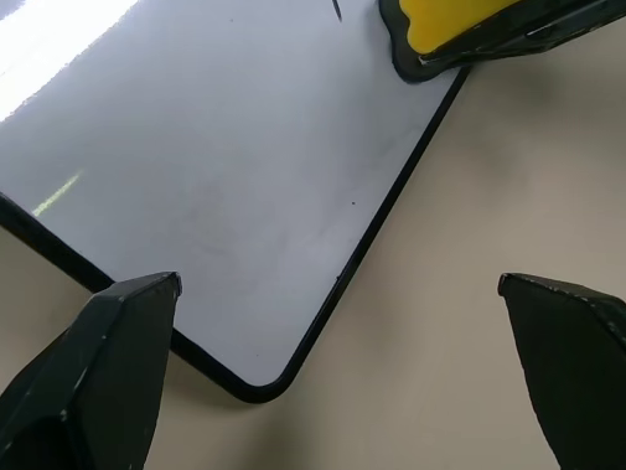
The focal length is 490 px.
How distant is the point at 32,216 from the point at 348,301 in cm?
9.3

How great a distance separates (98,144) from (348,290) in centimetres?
8.6

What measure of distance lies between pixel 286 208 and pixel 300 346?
0.04 metres

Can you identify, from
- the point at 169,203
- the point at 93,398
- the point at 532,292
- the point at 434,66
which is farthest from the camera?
the point at 434,66

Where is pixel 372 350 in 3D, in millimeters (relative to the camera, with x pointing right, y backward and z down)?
(18, -151, 36)

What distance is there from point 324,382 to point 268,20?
4.37 inches

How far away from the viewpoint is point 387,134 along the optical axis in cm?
17.4

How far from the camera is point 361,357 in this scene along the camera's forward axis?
0.15m

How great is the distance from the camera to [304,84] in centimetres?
15.5

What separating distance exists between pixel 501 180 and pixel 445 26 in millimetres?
59

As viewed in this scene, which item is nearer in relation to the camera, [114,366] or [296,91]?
[114,366]

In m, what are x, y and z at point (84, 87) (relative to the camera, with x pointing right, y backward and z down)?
(-0.054, -0.115, -0.035)

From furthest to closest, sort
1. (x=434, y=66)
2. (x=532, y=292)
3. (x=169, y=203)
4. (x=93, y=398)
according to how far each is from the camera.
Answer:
(x=434, y=66), (x=169, y=203), (x=532, y=292), (x=93, y=398)

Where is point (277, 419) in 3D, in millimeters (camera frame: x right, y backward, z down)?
(-10, -140, 54)

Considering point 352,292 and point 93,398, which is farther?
point 352,292

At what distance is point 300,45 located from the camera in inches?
6.12

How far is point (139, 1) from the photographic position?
125 millimetres

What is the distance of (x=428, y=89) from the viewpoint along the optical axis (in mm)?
187

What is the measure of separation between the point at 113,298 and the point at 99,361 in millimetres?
14

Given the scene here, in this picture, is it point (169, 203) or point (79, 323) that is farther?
point (169, 203)

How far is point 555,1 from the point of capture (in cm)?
14.2

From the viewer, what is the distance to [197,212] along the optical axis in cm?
13.0

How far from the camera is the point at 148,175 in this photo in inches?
4.83
